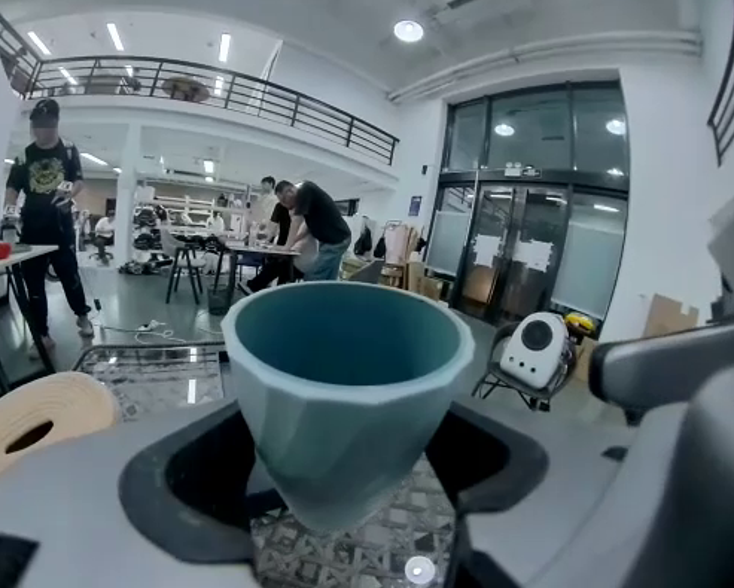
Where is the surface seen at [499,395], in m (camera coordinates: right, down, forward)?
(1.094, 0.816, 1.658)

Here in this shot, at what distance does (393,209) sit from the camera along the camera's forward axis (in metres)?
5.16

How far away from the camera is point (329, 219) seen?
1.95m

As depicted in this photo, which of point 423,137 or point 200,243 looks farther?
point 423,137

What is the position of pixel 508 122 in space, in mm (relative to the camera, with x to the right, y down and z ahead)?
(2821, -3222, 3407)

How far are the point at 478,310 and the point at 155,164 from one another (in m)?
5.92

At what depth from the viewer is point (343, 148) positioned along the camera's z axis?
13.186ft

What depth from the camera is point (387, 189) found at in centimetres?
527.7

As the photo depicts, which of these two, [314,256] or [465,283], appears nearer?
[314,256]

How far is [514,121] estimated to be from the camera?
3317mm

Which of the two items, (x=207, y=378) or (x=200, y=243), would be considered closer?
(x=207, y=378)

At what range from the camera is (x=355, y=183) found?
5110 mm

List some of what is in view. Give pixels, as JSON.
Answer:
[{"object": "teal faceted cup", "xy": [344, 387]}]

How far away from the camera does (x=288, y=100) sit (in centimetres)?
319.7

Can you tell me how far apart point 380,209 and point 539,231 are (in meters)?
3.54

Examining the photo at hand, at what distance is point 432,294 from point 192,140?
5.26m

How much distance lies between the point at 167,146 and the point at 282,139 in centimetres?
230.8

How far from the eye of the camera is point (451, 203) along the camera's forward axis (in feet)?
14.62
